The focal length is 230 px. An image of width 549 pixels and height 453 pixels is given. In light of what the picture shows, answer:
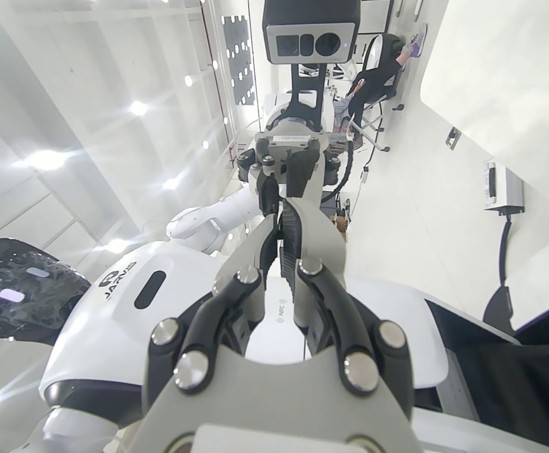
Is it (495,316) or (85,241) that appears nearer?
(495,316)

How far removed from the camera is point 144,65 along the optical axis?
15.505 feet

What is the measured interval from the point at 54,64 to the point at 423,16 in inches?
204.13

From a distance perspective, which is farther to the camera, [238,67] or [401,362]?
[238,67]

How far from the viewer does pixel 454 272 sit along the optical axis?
1.39 m

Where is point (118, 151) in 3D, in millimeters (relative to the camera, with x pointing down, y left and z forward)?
(-1521, 3135, 4485)

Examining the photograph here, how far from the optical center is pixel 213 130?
676.3 centimetres

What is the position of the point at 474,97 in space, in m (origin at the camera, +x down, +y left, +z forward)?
(-0.220, -0.339, 0.358)

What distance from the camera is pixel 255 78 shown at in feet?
21.89

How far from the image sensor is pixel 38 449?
1.041 feet

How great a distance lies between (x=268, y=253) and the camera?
0.11m

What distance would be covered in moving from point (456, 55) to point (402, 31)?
2.77m

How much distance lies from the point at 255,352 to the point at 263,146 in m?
0.29

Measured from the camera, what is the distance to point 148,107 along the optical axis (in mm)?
4886

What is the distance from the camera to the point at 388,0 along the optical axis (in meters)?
2.51

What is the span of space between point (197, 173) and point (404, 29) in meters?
5.54

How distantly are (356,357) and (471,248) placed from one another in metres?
1.63

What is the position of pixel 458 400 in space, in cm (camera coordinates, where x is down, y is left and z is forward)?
(37.8, -40.4, 51.0)

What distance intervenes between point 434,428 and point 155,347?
1.397ft

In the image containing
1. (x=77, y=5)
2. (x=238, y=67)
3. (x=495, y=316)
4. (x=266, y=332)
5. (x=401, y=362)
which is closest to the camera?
(x=401, y=362)

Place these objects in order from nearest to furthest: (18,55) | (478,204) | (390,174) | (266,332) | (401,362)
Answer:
(401,362)
(266,332)
(478,204)
(390,174)
(18,55)

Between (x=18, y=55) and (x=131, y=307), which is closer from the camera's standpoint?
(x=131, y=307)

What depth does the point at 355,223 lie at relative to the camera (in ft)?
13.85
